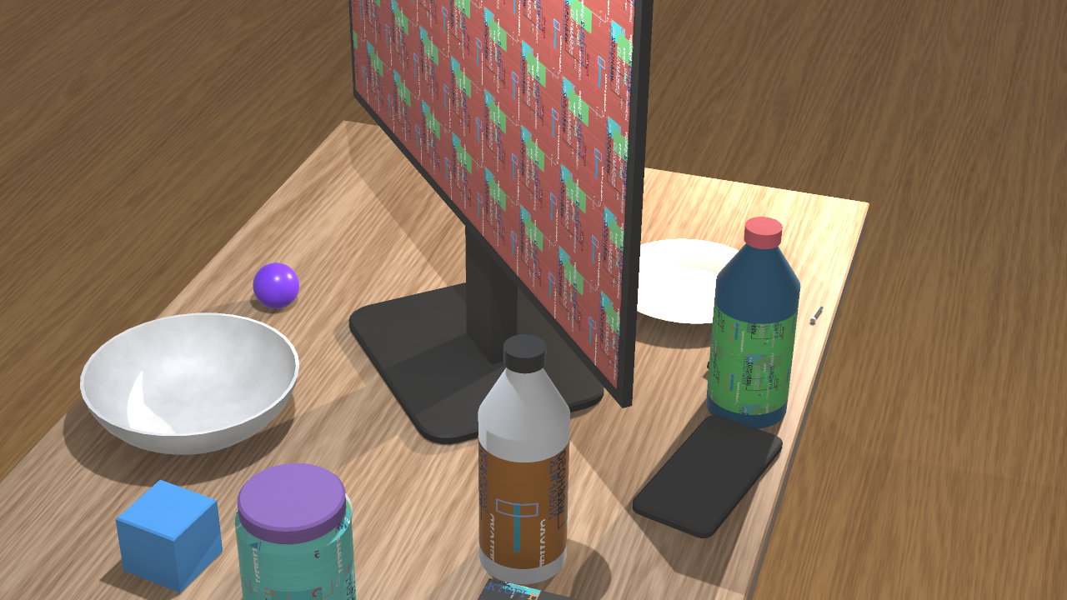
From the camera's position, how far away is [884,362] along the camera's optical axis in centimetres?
315.7

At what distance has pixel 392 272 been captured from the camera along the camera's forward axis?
1618 mm

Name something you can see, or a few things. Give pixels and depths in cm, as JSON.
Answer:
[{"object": "ball", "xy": [276, 285], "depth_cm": 153.4}, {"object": "bowl", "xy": [190, 382], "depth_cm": 145.0}]

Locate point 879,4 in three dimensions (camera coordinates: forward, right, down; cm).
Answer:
(464.9, 95.9, -82.1)

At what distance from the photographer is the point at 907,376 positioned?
122.87 inches

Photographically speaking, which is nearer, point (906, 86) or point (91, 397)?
point (91, 397)

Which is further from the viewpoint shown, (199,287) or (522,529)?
(199,287)

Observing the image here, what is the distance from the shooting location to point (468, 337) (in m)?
1.50

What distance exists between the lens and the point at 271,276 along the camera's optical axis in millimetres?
1535

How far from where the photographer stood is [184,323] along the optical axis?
145.8cm

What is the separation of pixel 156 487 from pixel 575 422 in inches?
14.14

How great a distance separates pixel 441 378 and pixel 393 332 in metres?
0.09

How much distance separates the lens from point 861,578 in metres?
2.65

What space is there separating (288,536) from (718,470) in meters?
0.38

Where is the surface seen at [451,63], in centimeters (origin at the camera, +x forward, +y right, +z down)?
(136.7, -6.7, -19.3)

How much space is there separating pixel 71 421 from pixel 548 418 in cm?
46.2

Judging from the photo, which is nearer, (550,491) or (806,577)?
(550,491)

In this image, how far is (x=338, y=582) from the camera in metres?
1.17
